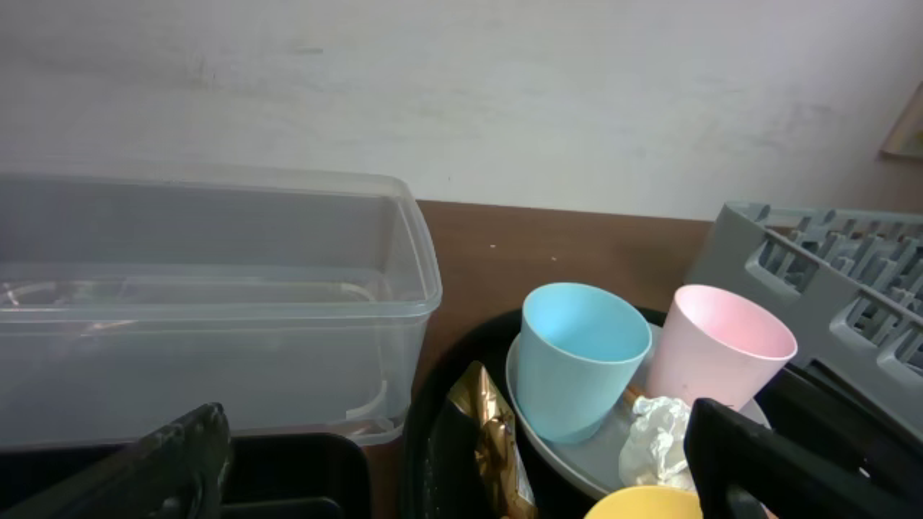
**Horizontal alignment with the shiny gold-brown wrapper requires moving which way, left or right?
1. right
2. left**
1

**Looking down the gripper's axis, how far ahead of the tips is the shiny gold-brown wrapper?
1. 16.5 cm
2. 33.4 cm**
1

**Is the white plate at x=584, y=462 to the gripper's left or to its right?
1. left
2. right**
2

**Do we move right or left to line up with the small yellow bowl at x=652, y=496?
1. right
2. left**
1

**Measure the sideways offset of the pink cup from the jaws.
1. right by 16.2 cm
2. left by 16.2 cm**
1

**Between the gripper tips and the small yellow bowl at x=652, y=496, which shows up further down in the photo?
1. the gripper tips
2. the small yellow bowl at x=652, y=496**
2

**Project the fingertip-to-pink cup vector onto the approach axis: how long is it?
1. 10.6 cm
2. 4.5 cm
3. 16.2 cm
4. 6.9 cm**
3

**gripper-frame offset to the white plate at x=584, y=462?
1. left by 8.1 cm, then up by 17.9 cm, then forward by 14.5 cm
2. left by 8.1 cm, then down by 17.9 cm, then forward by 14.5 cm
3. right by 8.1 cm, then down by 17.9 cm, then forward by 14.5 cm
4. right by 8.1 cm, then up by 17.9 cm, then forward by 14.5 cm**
3

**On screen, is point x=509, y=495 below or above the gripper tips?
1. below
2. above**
1

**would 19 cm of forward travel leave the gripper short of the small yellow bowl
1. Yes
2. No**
2

